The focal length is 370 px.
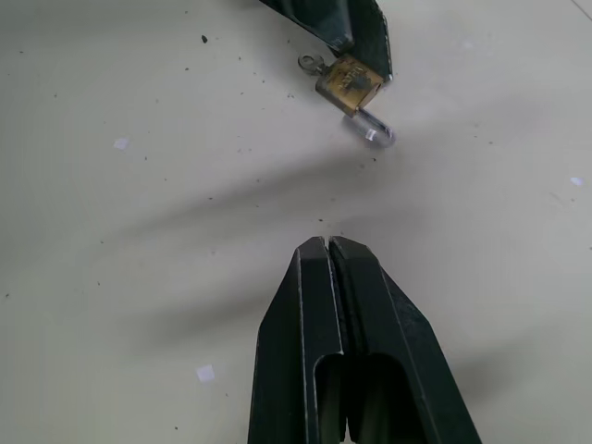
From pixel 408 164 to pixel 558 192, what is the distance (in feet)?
0.208

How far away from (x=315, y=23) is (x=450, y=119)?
0.070m

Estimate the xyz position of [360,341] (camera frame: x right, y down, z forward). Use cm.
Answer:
(1.2, 2.0, 6.1)

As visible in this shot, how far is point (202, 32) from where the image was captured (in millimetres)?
155

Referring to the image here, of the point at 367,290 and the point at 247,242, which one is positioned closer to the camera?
the point at 367,290

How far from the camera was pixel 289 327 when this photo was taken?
0.212 ft

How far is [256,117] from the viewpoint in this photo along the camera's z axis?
14.4 centimetres

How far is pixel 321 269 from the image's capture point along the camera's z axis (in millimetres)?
76

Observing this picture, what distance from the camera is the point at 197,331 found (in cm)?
11.5

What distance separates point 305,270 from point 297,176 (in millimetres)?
67

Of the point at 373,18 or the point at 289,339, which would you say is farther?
the point at 373,18

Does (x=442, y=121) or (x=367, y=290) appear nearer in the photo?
(x=367, y=290)

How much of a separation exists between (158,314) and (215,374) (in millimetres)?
26

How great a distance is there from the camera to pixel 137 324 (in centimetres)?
11.4

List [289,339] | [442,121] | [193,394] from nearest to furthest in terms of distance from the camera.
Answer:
[289,339]
[193,394]
[442,121]

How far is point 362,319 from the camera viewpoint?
2.51 inches

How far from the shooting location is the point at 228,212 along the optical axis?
13.0 centimetres

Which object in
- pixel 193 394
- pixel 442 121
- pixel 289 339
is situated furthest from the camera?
pixel 442 121

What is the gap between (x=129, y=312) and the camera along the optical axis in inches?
4.54

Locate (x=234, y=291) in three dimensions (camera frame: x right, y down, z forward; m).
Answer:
(-0.019, 0.023, 0.120)

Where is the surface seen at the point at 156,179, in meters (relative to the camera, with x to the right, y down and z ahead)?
(-0.049, -0.015, 0.131)
